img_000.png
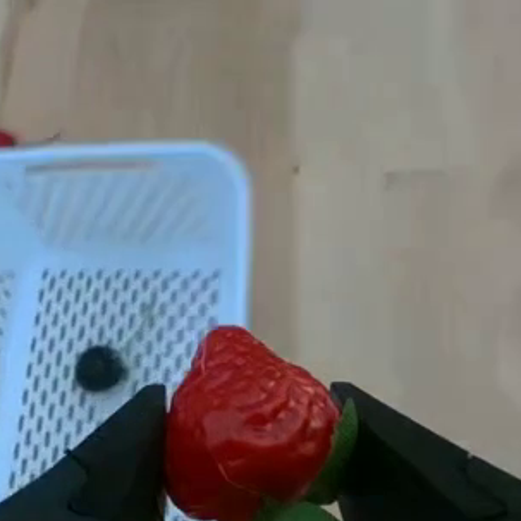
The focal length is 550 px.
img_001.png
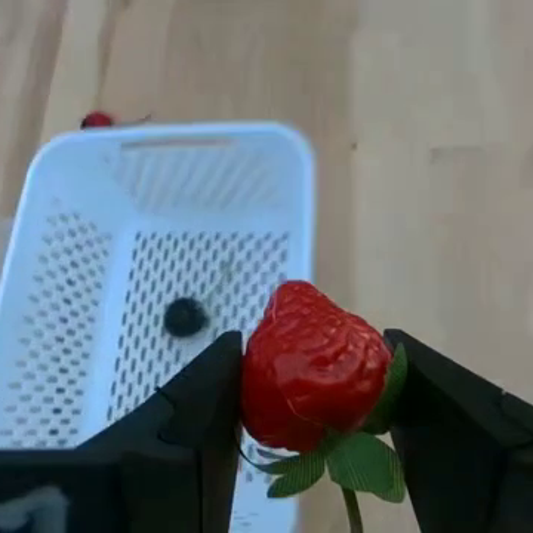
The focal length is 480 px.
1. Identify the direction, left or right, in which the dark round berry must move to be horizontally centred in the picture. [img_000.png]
right
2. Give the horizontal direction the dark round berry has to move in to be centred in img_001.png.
right
